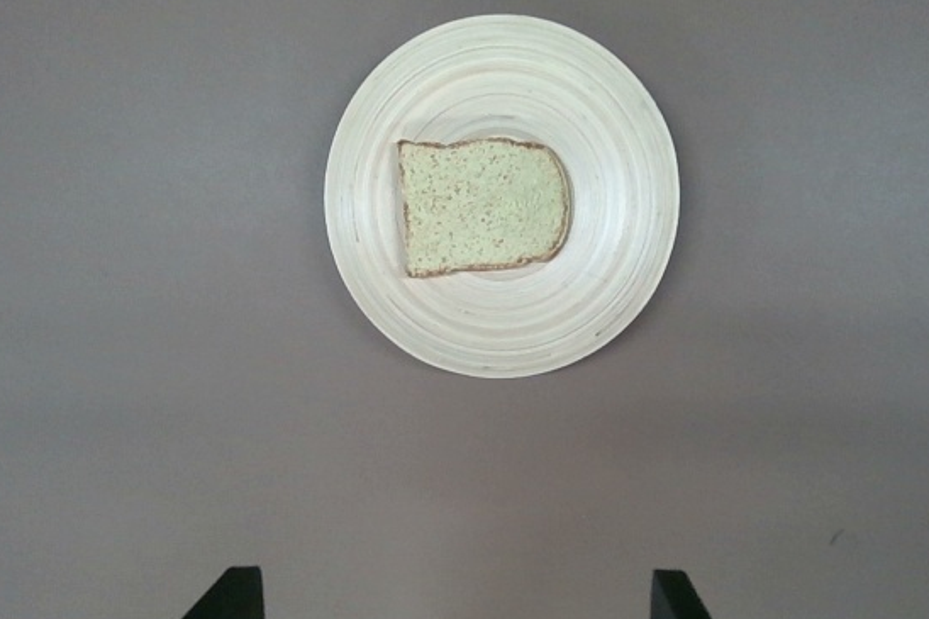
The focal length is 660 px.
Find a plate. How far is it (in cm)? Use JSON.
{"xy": [480, 77], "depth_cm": 55.5}
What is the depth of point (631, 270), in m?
0.571
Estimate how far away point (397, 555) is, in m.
0.666
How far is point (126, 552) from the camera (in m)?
0.681
